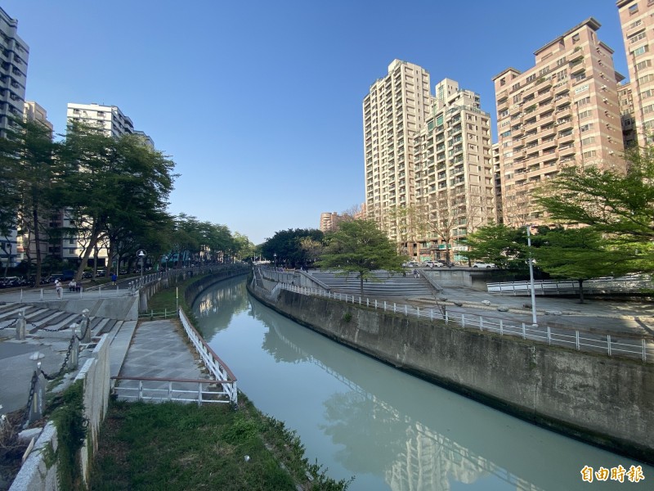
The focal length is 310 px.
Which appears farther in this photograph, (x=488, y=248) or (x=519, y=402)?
(x=488, y=248)

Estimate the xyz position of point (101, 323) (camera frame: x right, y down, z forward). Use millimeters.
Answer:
(-12586, 4363, 17109)

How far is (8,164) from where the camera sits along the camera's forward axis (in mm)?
22172

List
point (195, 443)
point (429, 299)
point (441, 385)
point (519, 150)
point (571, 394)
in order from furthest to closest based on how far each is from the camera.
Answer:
point (519, 150) > point (429, 299) > point (441, 385) > point (571, 394) > point (195, 443)

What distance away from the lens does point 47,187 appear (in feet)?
78.4

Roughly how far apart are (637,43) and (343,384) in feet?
192

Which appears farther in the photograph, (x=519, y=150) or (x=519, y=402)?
(x=519, y=150)

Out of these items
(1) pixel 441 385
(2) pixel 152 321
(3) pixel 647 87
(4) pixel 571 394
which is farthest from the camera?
(3) pixel 647 87

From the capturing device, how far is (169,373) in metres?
10.6

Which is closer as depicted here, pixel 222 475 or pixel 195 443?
pixel 222 475

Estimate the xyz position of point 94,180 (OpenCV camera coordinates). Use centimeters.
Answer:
(-1911, -534, 2516)

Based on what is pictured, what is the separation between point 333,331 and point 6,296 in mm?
21389

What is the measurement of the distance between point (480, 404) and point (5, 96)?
220 ft

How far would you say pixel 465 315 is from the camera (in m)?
16.7

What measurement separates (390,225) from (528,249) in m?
57.5

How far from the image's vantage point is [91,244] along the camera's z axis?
27172 millimetres

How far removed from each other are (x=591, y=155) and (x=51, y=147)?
2425 inches

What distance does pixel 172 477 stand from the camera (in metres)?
5.74

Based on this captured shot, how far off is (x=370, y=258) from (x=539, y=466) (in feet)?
50.9

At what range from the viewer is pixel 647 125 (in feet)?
128

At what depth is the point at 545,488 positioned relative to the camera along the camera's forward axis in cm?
788

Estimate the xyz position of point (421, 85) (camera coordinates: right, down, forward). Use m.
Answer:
(23.86, -40.39, 77.38)

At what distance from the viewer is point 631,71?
41219 mm
